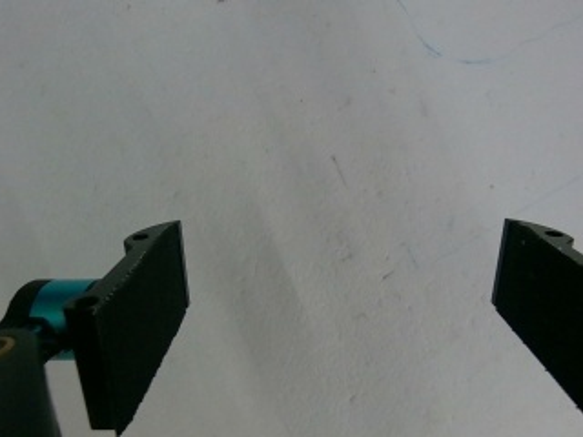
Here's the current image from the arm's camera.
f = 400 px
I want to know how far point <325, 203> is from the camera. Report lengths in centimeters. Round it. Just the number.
18
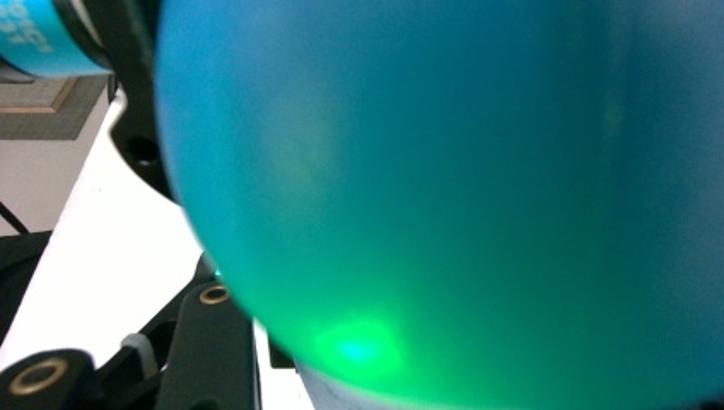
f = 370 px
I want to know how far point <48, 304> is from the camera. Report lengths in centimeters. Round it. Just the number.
24
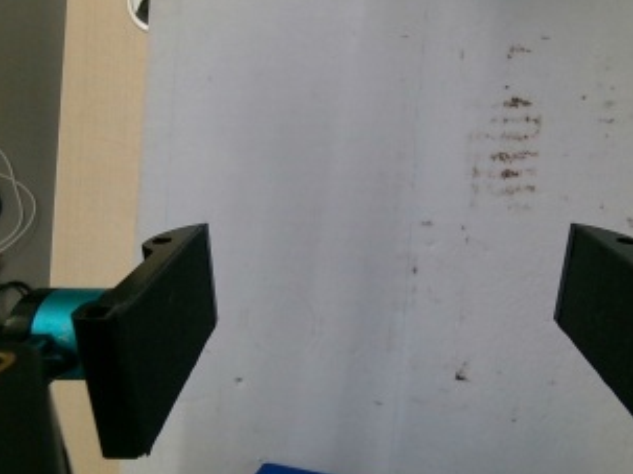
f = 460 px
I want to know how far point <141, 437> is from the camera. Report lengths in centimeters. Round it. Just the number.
8
